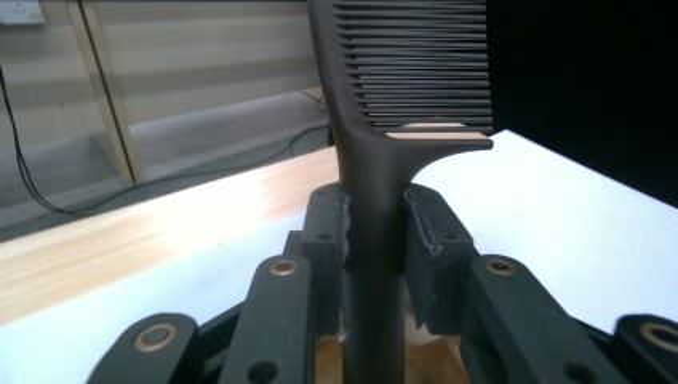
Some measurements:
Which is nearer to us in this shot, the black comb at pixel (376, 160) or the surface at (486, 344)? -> The surface at (486, 344) is in front.
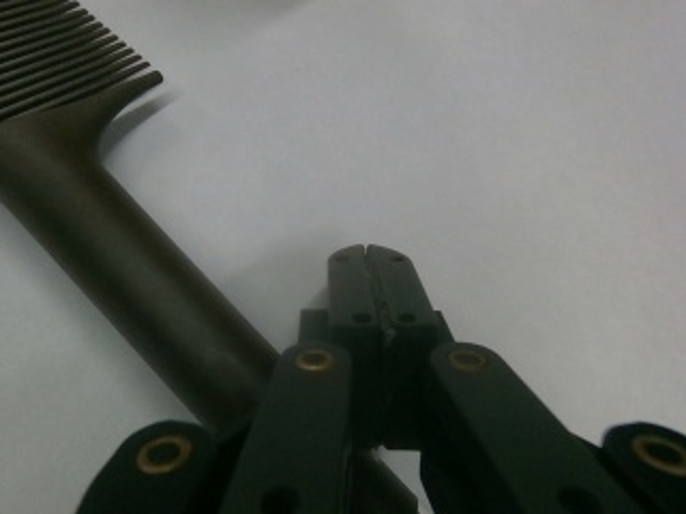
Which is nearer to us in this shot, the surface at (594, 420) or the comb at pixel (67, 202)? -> The comb at pixel (67, 202) is in front.
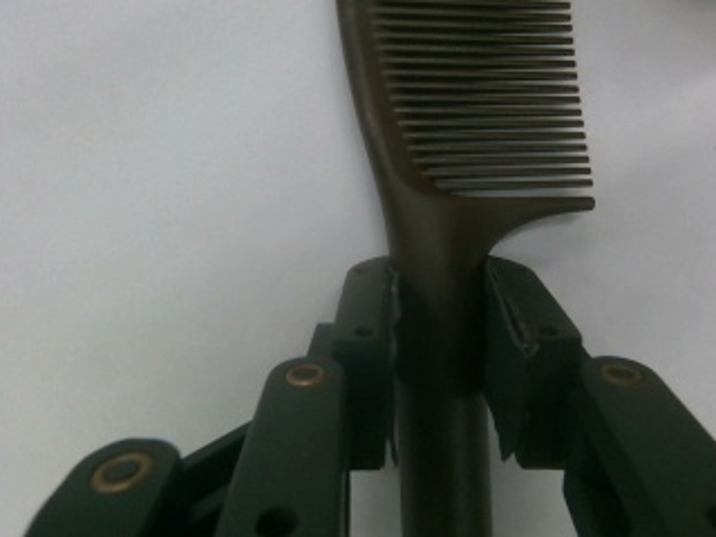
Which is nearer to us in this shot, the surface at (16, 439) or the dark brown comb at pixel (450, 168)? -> The dark brown comb at pixel (450, 168) is in front.
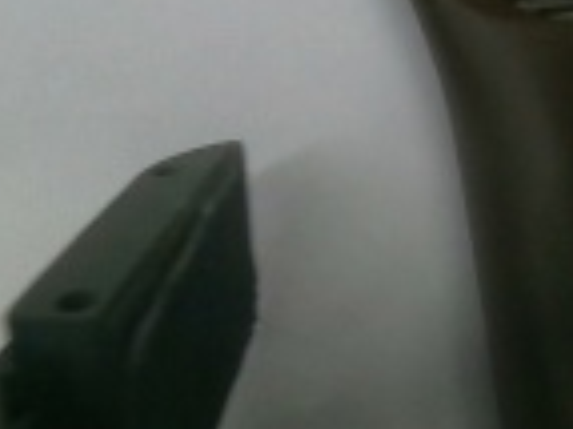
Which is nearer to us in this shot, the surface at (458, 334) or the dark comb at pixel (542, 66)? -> The dark comb at pixel (542, 66) is in front.
